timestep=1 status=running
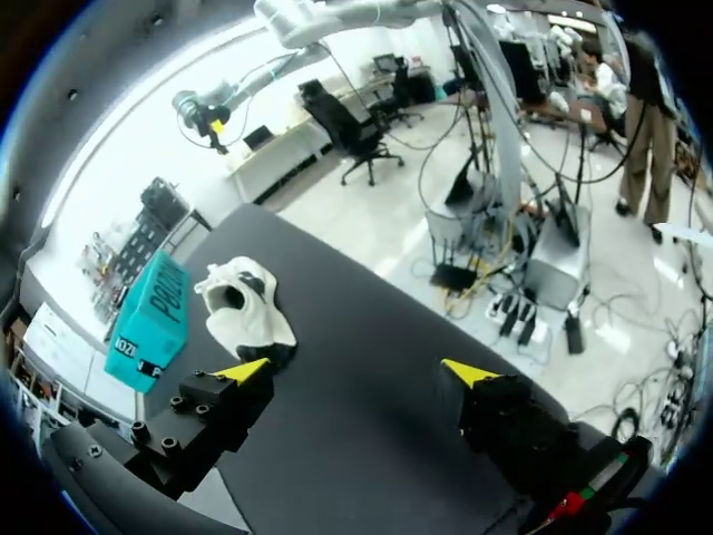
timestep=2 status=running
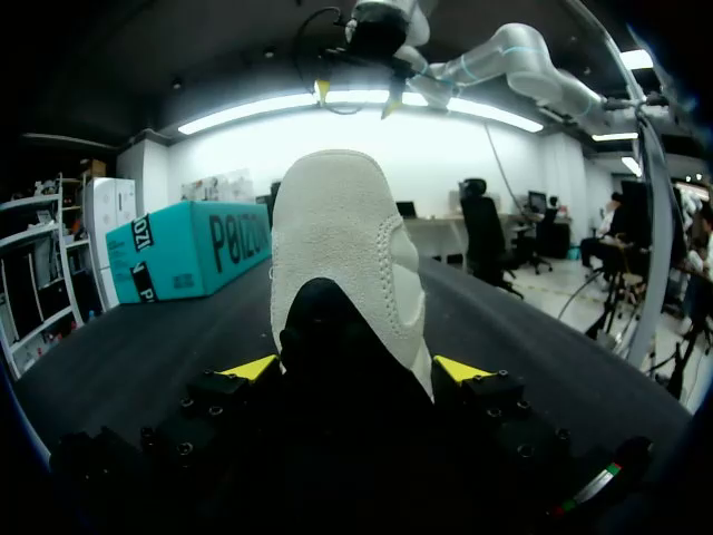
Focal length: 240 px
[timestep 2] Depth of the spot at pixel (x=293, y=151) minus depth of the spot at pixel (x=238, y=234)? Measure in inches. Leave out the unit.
93.3

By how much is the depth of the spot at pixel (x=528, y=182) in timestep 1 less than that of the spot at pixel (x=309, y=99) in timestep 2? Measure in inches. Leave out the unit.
64.1

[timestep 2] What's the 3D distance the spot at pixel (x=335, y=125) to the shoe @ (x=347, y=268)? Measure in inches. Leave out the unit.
135.3

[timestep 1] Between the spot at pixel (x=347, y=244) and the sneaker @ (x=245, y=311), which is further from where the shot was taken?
spot at pixel (x=347, y=244)

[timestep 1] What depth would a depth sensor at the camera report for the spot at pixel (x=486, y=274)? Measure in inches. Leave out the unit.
36.1

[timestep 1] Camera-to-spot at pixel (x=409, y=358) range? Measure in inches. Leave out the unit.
9.7

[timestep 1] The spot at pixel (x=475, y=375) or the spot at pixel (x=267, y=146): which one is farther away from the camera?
spot at pixel (x=267, y=146)

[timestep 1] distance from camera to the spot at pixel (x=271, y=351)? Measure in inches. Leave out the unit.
11.4

